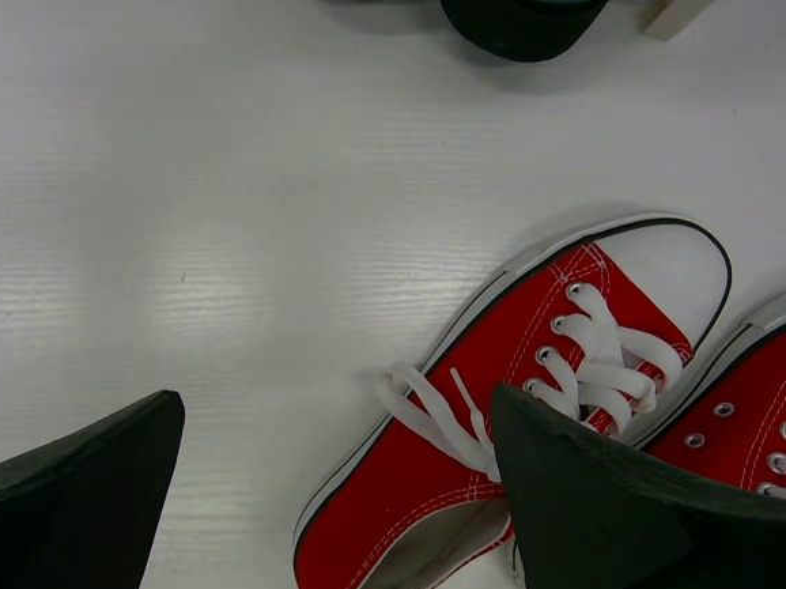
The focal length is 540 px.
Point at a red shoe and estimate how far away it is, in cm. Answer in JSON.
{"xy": [409, 509], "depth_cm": 21.5}
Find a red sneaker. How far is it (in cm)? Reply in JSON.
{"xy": [724, 434], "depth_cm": 23.0}
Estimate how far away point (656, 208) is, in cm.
27.8
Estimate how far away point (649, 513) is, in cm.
6.9
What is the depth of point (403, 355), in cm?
27.1
